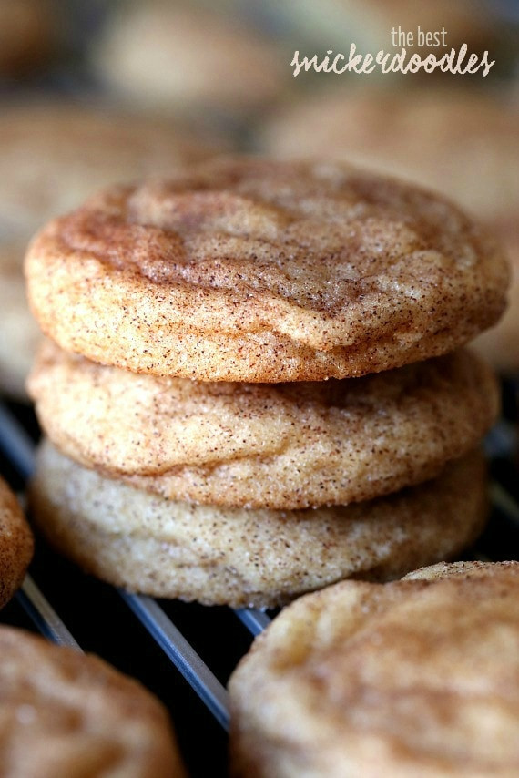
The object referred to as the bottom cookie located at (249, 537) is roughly 76 mm long.
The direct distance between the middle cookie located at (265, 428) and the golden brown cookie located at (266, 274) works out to 25 mm.
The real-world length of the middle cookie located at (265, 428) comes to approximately 74 mm.
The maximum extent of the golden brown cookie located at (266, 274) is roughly 78 mm.
